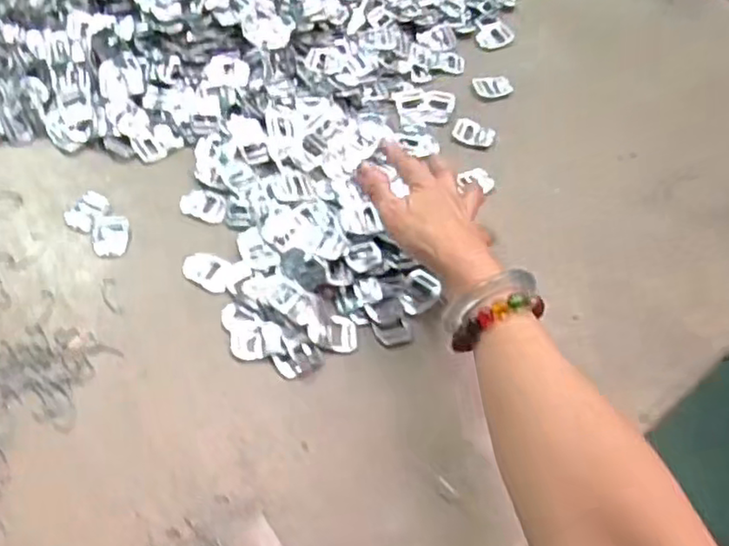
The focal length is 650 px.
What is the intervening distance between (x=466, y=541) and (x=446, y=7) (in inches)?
22.30

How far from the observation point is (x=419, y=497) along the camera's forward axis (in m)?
0.452

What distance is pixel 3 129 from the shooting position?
588 mm

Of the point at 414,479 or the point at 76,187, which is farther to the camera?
the point at 76,187

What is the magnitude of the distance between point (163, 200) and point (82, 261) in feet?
0.295

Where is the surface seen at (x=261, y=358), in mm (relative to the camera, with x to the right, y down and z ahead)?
(-80, 67, 493)

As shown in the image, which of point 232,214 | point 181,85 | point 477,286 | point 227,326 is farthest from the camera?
point 181,85

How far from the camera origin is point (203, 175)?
0.584 meters

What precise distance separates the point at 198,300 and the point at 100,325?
0.079 metres

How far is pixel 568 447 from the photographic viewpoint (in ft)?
1.056

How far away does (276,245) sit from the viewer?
1.793 ft

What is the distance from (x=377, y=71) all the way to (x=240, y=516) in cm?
45.8

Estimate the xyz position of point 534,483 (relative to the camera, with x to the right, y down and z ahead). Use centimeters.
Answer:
(8.4, 10.5, 32.5)

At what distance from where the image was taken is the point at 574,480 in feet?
1.024

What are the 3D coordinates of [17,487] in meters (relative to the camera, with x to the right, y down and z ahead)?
(-0.238, 0.147, 0.422)

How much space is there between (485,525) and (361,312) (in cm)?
18.4

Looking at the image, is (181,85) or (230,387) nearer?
(230,387)

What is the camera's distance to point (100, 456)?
441 mm

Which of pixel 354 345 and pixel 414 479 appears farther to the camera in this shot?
pixel 354 345

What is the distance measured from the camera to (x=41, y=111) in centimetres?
59.8

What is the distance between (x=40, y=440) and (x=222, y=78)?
376mm

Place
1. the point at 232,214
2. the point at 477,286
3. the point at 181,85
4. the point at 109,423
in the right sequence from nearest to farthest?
the point at 477,286, the point at 109,423, the point at 232,214, the point at 181,85

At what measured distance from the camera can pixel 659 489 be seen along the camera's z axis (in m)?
0.308
